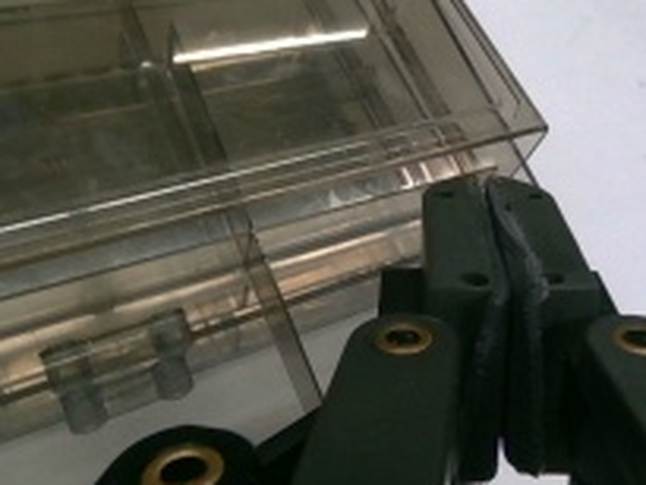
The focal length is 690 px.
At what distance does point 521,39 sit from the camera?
0.338 metres

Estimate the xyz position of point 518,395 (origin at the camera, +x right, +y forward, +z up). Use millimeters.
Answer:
(25, 84, -19)

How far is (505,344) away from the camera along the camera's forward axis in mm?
86

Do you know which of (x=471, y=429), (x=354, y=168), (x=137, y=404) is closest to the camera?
(x=471, y=429)

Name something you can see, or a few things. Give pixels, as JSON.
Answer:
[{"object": "slightly raised lid", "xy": [86, 89]}]

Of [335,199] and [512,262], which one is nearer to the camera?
[512,262]

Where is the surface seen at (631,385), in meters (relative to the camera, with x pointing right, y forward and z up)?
(0.031, 0.064, -0.014)

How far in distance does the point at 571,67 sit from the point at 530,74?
0.027 m

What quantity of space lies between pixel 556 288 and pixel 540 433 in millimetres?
18

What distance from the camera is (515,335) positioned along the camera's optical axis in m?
0.085

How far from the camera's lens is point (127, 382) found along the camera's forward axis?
0.215 meters

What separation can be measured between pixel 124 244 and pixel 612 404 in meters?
0.110

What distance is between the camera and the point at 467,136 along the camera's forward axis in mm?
169

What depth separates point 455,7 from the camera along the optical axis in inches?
7.58

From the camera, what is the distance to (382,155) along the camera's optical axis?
0.531 feet

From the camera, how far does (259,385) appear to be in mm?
232

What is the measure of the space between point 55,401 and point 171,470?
15.7 cm

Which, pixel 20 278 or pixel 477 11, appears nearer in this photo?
pixel 20 278
